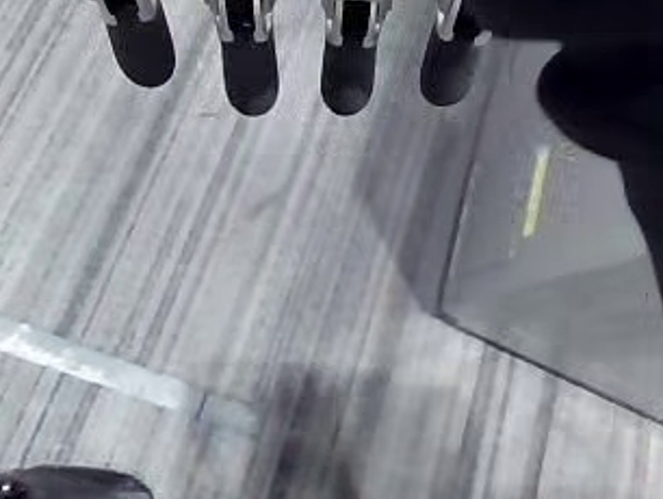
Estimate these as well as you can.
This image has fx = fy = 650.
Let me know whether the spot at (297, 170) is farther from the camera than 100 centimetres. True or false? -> False.
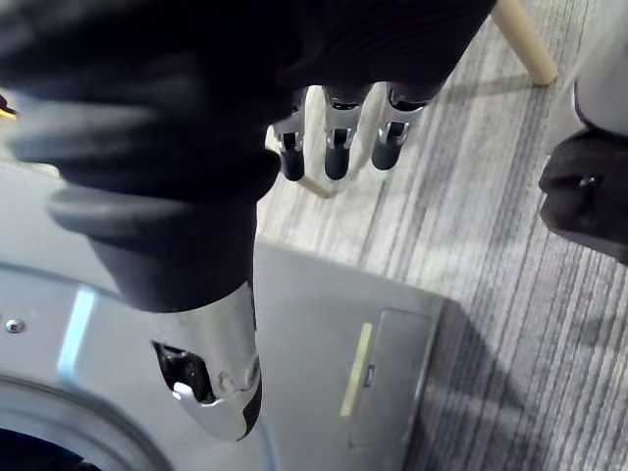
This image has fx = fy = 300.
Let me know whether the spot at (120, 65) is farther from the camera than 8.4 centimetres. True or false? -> False.
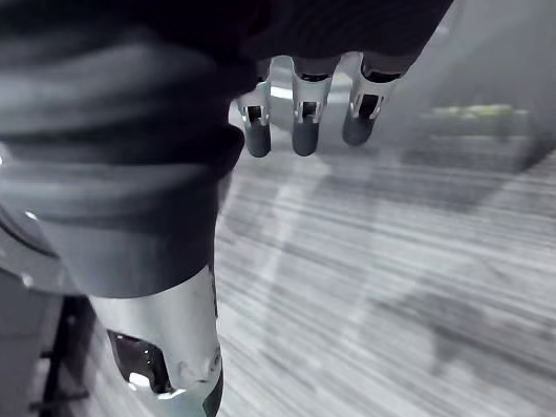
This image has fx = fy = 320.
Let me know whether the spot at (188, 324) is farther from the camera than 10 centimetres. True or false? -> False.
